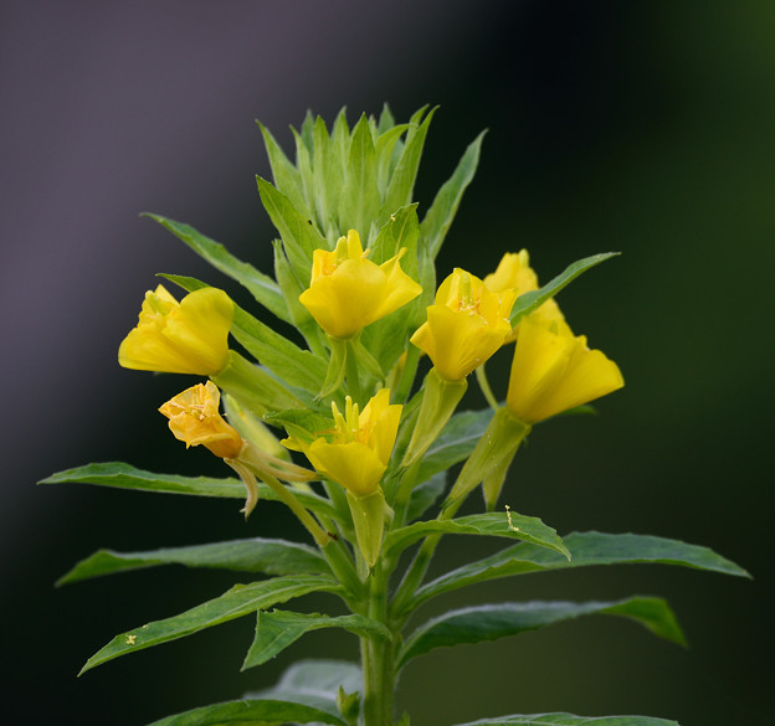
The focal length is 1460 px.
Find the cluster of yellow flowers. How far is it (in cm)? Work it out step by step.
Pixel: (342, 319)
Edges: (122, 364), (610, 360)
Size in pixels = sqrt((610 - 122)**2 + (364 - 360)**2) = 488 px
Actual size ~ 10.0 cm
Depth = focal length * actual size / size in pixels = 1460 * 10.0 / 488 = 29.9 cm
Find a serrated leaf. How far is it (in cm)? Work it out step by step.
Pixel: (579, 559)
Edges: (417, 591), (740, 569)
Size in pixels = sqrt((740 - 417)**2 + (591 - 569)**2) = 324 px
Actual size ~ 7.1 cm
Depth = focal length * actual size / size in pixels = 1460 * 7.1 / 324 = 32.0 cm
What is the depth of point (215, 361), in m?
0.307
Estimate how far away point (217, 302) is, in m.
0.298
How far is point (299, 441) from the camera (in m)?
0.298
